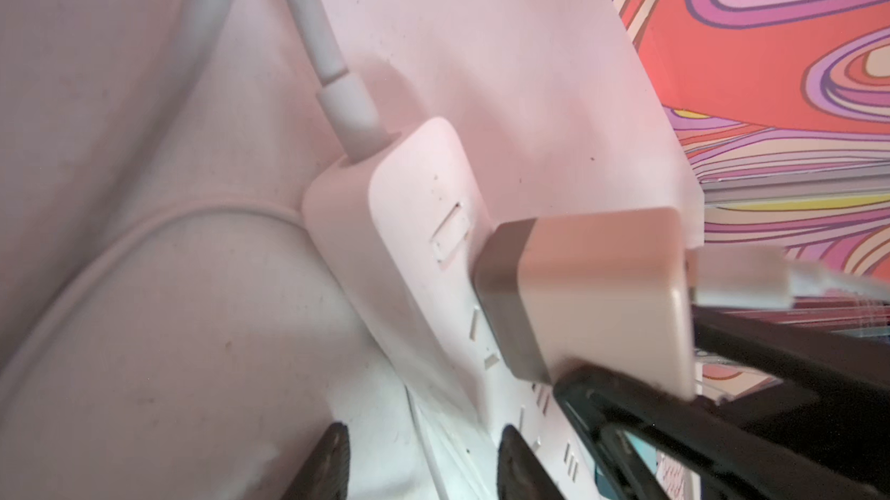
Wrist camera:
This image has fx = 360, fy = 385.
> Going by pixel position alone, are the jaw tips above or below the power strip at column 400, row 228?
Below
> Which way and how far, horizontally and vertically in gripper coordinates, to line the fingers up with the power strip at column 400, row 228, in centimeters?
Left 0.4 cm; up 5.3 cm
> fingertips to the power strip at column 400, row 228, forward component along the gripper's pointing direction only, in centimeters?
1.5 cm
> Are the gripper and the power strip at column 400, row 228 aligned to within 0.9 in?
No
